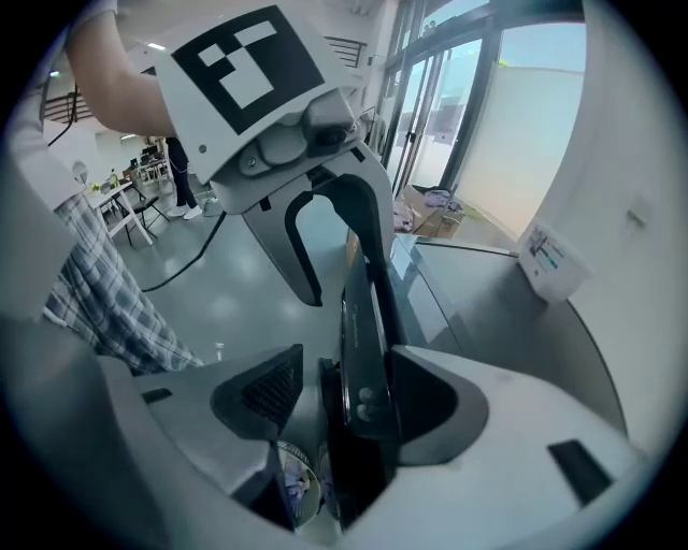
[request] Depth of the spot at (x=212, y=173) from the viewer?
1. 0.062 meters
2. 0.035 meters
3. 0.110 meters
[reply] 1.
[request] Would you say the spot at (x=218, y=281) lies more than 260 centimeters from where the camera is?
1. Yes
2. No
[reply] 2.
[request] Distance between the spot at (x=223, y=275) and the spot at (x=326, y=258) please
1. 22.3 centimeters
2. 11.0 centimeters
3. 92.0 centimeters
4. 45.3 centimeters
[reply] 3.
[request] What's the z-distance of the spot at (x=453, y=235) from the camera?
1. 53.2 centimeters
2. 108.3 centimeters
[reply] 2.
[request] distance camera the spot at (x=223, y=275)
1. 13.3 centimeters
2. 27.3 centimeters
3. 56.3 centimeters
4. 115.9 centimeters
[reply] 4.
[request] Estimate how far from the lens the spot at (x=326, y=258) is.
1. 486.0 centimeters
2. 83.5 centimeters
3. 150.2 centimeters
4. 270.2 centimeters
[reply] 3.
